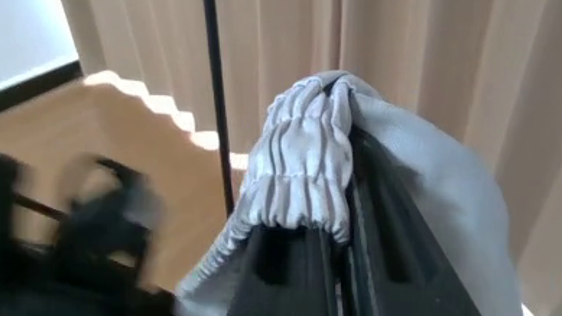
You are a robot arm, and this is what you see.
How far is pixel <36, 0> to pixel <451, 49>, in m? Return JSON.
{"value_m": 1.654}
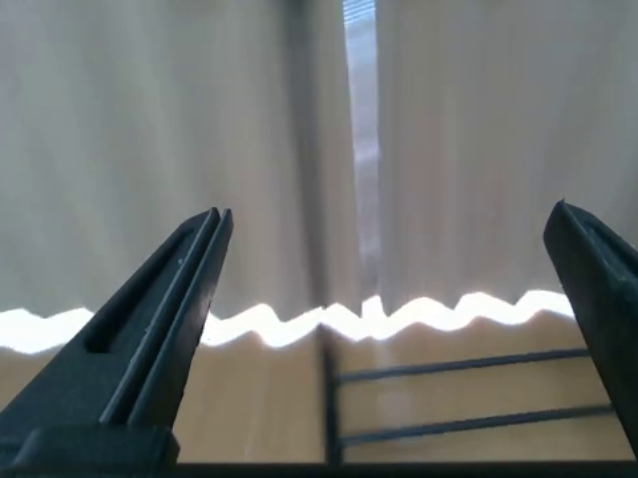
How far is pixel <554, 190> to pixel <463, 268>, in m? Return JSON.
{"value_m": 0.287}
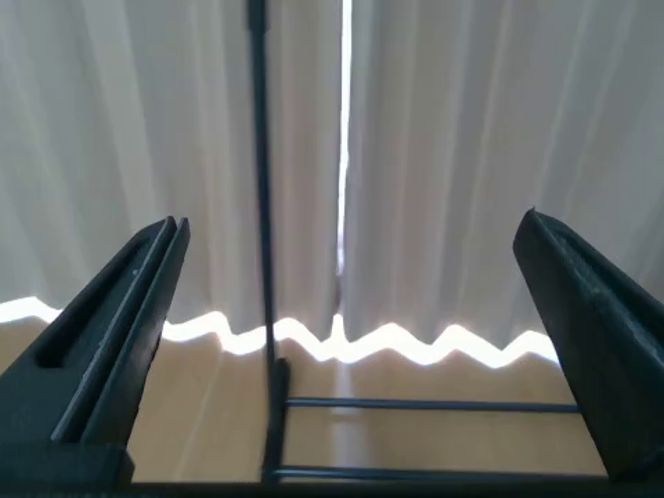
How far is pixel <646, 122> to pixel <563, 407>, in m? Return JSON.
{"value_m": 0.588}
